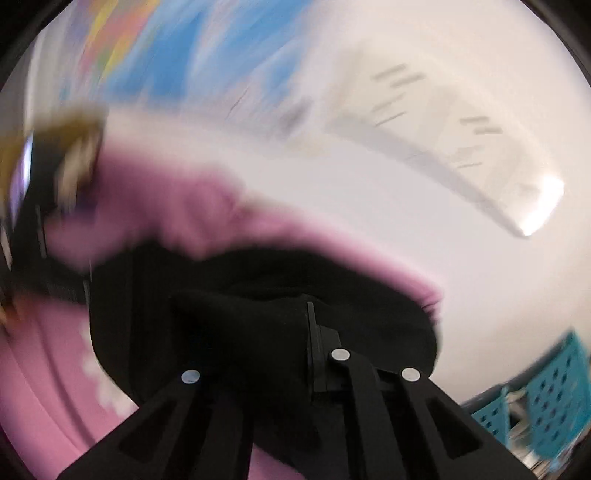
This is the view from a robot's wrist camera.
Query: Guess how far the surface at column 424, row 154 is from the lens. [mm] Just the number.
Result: 155
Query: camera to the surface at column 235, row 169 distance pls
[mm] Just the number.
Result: 231
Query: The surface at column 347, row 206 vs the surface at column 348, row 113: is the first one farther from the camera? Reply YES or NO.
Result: YES
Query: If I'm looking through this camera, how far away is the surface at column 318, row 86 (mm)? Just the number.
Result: 153
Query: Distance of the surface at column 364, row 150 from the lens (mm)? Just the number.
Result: 175
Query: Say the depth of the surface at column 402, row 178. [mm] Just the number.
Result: 175
